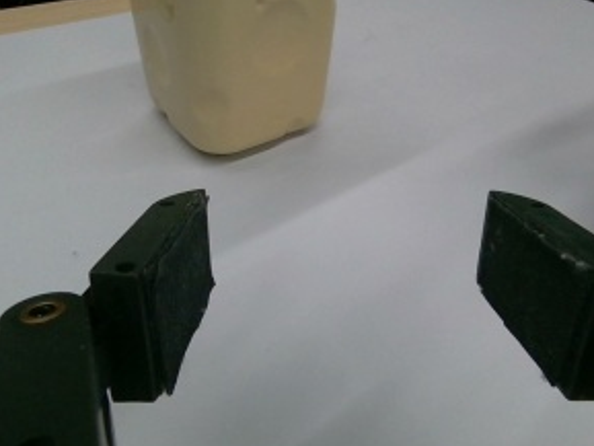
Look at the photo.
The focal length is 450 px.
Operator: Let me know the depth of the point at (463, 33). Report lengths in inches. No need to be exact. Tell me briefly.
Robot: About 15 in from the camera.
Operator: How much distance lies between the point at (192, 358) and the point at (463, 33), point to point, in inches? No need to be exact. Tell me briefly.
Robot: 14 in or so.
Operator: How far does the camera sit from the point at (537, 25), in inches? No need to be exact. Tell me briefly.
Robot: Estimated at 16 in.
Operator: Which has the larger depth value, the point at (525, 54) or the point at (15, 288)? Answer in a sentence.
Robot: The point at (525, 54) is the farther one.
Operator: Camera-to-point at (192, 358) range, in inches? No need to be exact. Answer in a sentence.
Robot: I'd estimate 6 in.
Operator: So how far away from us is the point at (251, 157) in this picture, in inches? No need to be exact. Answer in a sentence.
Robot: It's about 9 in away.
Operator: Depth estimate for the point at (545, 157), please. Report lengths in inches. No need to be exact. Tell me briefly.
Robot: Somewhere near 10 in.
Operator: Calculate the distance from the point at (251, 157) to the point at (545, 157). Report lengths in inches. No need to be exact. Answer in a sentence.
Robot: They're about 7 in apart.
